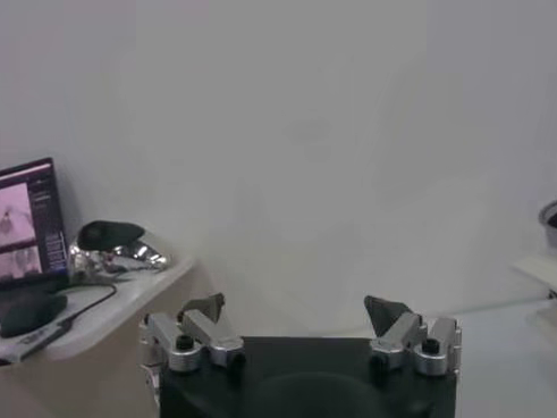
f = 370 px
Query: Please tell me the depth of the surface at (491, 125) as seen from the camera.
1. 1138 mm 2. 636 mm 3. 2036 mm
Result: 2
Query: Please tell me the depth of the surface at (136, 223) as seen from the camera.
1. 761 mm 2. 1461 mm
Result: 1
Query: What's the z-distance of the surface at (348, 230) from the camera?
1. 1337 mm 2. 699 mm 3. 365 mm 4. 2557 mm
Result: 2
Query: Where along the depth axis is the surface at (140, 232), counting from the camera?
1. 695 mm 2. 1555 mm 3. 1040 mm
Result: 1
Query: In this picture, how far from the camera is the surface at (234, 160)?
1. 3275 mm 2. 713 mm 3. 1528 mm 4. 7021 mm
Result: 2
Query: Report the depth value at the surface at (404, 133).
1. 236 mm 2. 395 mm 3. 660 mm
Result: 3
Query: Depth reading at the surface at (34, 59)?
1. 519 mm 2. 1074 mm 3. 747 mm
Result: 3
